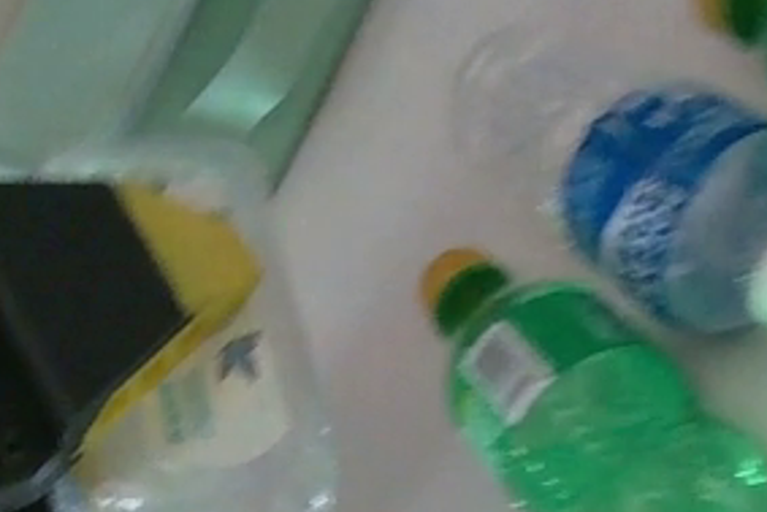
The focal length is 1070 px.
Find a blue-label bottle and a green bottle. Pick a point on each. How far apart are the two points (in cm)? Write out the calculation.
Blue-label bottle: pixel (689, 212), depth ≈ 27.9 cm
Green bottle: pixel (627, 459), depth ≈ 26.5 cm
Offset in the image plane ≈ 6.6 cm
Depth offset = 27.9 − 26.5 = 1.4 cm
Straight-line distance = √(offset in the image plane² + depth offset²) = √(6.6² + 1.4²) = 6.7 cm
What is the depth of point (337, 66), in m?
0.527
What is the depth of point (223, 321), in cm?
24.2
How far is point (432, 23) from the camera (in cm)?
49.1
